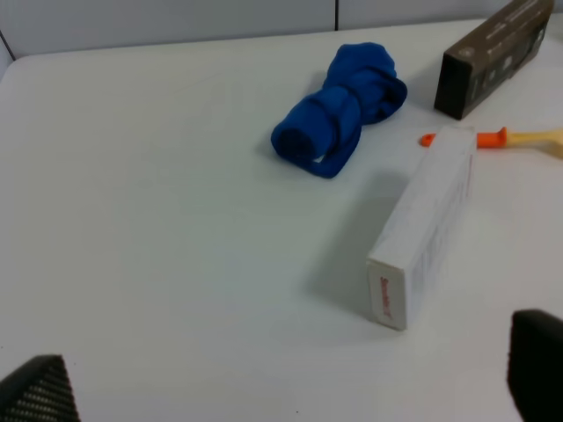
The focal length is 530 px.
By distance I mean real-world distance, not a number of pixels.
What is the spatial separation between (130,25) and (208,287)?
396mm

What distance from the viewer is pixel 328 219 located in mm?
479

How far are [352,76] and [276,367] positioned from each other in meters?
0.291

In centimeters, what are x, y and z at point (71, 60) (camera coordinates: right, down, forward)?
(-26.7, -18.8, 68.9)

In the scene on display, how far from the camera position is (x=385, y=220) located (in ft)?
1.551

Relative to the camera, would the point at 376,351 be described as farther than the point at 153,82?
No

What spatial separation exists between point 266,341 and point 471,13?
0.502 meters

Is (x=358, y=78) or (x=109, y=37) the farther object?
(x=109, y=37)

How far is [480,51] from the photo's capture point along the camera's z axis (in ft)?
1.657

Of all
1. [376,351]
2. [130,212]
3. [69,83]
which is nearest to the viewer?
[376,351]

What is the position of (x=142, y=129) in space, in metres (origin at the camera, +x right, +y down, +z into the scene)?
(-0.151, -0.085, 0.585)

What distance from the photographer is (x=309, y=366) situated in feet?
1.275

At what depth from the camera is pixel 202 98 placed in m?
0.611

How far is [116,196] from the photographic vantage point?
0.522m

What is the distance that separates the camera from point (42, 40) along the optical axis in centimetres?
68.8

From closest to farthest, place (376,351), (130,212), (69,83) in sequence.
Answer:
(376,351) → (130,212) → (69,83)

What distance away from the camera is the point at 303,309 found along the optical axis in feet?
1.380

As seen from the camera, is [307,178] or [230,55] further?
[230,55]

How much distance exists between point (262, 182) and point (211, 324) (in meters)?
0.156

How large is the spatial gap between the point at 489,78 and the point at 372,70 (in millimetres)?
115

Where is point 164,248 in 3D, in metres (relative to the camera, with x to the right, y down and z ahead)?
(-0.103, 0.036, 0.474)

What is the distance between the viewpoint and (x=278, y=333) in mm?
408

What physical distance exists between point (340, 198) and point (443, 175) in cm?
11.9
